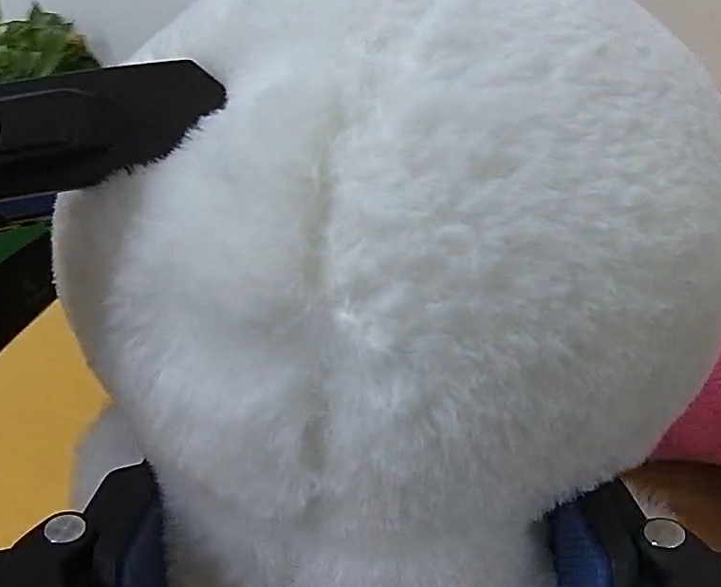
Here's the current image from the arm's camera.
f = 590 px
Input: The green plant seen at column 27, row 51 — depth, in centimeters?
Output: 94 centimeters.
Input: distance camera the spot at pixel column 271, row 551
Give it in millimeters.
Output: 84 millimeters.
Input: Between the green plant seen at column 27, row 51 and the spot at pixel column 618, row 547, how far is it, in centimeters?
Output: 121 centimeters.
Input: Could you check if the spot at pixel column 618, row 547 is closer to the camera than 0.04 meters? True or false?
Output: False.
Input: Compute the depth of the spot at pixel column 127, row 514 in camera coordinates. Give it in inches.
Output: 3 inches.
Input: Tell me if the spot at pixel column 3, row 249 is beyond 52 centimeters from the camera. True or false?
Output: True.
